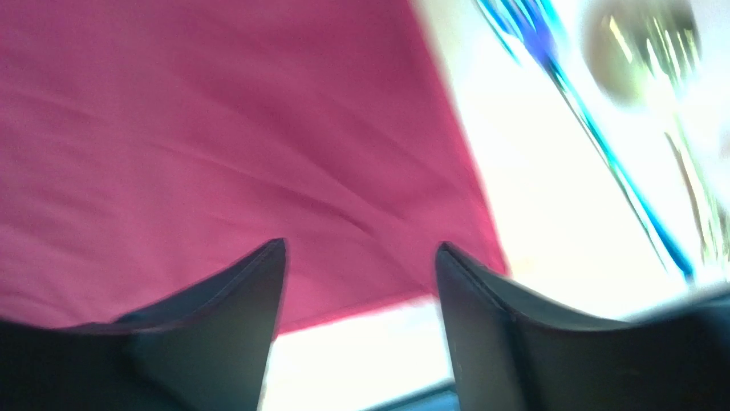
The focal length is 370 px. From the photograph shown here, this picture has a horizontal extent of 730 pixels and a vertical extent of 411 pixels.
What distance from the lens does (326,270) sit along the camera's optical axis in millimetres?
249

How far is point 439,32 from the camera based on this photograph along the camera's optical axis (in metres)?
0.168

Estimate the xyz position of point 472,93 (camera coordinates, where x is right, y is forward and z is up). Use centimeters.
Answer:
(5.5, 17.9, 5.4)

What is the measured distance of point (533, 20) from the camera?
0.523ft

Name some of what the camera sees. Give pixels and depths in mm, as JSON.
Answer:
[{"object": "gold spoon", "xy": [639, 43], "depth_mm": 158}, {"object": "bluish-handled fork", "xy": [600, 128], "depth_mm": 177}, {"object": "napkin", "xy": [214, 146], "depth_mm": 216}]

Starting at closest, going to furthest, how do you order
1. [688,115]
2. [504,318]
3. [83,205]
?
1. [504,318]
2. [688,115]
3. [83,205]

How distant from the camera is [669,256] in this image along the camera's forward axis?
204 mm

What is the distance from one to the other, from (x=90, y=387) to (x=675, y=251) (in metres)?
0.260

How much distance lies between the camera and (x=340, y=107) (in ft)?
0.633

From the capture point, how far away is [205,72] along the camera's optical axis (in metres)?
0.195

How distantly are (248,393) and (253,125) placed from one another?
144 millimetres

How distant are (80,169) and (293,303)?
0.170m

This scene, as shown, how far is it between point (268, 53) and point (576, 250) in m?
0.202

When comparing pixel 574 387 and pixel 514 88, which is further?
pixel 514 88

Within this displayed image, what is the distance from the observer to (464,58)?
0.172 metres

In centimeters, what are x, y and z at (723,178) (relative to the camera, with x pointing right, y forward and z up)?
(17.8, 17.9, 1.2)

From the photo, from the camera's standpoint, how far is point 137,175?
23.6 centimetres

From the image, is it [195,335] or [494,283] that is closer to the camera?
[195,335]
